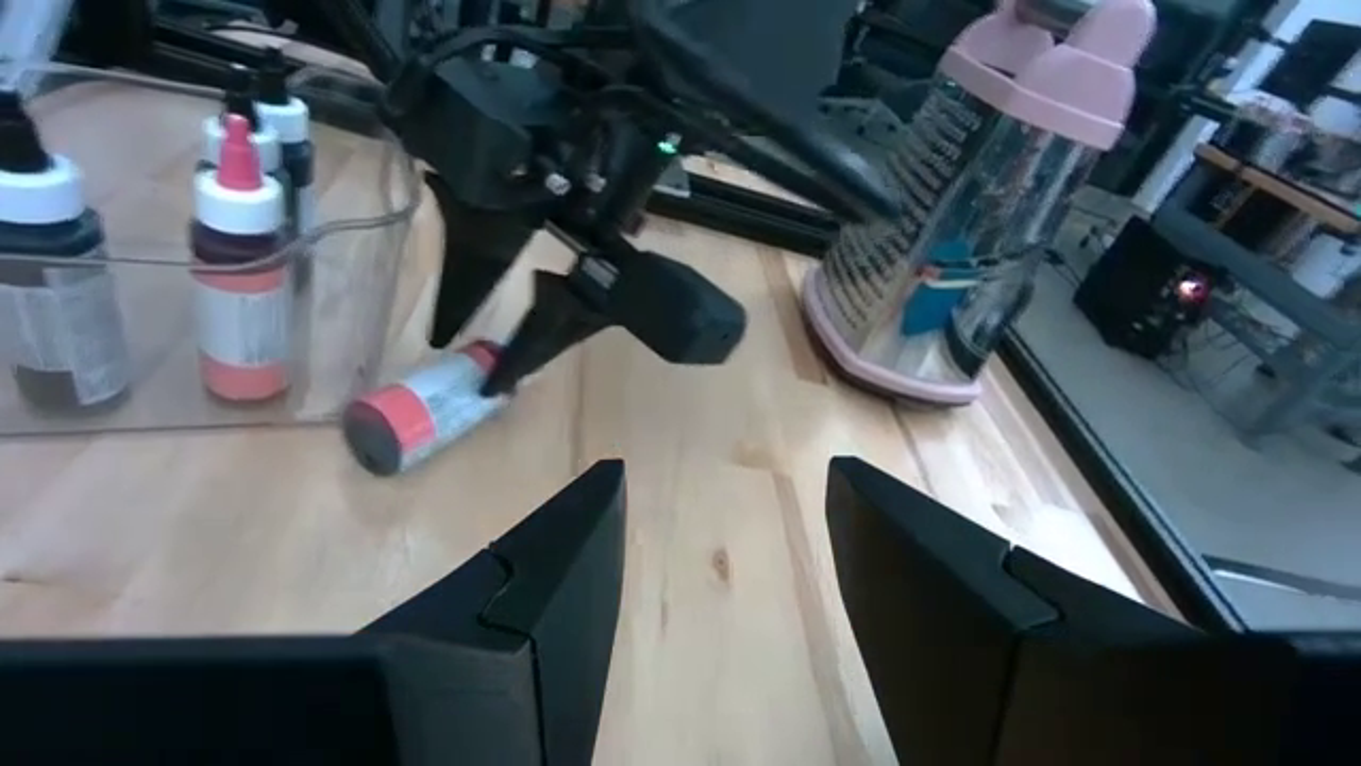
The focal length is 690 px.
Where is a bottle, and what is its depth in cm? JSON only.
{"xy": [64, 341], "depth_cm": 25.2}
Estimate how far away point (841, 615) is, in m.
0.309
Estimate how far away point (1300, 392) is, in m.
2.696
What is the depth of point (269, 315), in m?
0.262
